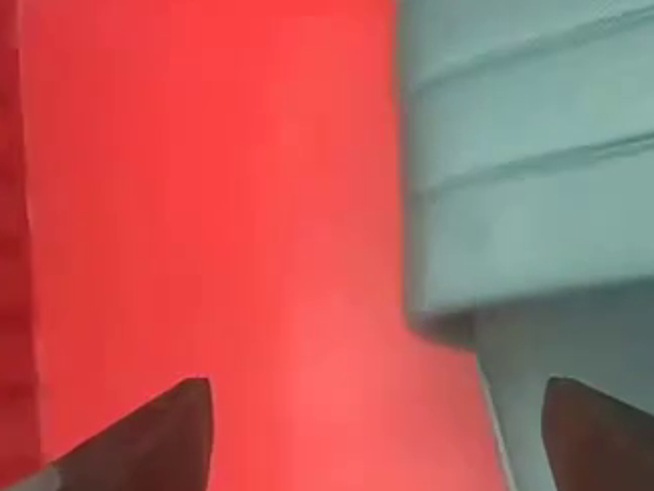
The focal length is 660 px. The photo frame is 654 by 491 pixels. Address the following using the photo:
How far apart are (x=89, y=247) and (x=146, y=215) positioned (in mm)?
35

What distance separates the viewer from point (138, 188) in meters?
0.261

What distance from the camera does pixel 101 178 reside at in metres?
0.272

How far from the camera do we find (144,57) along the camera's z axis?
0.854 feet

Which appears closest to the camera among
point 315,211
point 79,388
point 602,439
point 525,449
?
point 602,439

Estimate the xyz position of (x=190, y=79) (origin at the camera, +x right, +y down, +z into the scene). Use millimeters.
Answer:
(-51, -61, 248)

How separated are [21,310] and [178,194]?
9.8 cm

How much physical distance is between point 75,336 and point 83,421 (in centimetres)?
3.6

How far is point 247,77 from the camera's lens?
0.766 feet

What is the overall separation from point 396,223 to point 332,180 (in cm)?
2.7

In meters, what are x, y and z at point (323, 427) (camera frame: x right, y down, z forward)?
(-0.001, 0.060, 0.214)

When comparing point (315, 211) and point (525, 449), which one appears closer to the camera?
point (525, 449)

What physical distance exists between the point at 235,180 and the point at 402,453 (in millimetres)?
110

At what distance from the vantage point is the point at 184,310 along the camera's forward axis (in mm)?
247

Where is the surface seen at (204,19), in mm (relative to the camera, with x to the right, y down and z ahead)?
(-45, -82, 244)

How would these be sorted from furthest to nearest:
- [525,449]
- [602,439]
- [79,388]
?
[79,388]
[525,449]
[602,439]

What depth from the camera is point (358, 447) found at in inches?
8.17

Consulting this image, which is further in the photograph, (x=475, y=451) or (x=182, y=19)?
(x=182, y=19)

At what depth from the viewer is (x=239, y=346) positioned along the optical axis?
9.19 inches

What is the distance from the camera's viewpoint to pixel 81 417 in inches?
10.86

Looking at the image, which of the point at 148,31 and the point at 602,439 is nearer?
the point at 602,439

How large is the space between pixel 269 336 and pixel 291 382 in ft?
0.059

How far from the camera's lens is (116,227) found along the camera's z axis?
0.267m
